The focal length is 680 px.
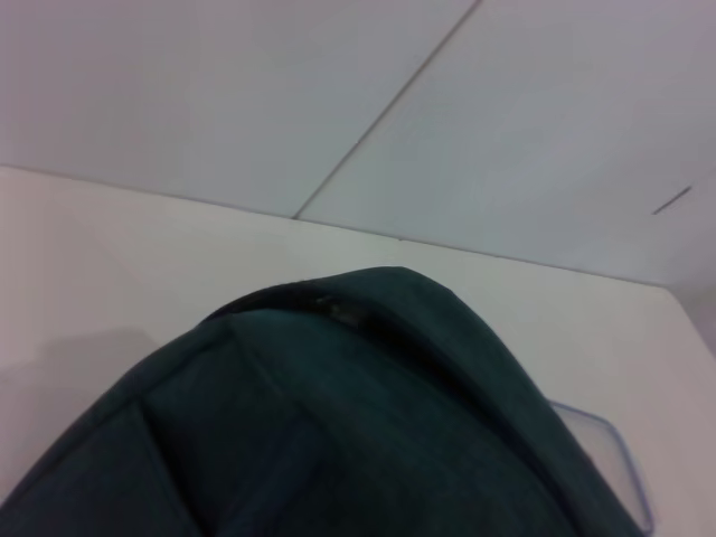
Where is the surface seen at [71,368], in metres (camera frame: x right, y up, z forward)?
(-0.138, -0.048, 0.341)

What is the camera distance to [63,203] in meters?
0.40

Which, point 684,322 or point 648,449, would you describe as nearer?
point 648,449

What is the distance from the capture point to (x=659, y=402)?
712mm

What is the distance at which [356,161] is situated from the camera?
18.73 inches

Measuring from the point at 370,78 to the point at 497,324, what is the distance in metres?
0.28

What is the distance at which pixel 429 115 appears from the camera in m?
0.46

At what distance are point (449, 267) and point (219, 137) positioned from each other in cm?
26.7

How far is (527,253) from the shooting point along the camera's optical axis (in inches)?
26.80

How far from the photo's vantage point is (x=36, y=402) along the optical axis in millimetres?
320

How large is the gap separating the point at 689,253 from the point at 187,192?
62.1 centimetres

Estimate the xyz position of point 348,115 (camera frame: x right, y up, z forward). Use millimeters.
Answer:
(-1, 100, 434)

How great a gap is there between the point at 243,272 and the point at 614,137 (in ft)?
1.04

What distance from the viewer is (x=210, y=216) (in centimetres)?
46.4

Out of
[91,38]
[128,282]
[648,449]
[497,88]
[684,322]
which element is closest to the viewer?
[91,38]

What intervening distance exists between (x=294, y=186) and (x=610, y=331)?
16.63 inches

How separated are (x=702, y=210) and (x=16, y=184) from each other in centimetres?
64.4

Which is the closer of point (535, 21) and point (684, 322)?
point (535, 21)

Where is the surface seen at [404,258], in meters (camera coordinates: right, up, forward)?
(0.046, 0.011, 0.574)

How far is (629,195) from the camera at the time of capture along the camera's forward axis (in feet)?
2.10

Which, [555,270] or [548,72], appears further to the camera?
[555,270]

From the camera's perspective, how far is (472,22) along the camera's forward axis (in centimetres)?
39.9

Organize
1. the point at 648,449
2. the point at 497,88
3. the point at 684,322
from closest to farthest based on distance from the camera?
the point at 497,88 < the point at 648,449 < the point at 684,322
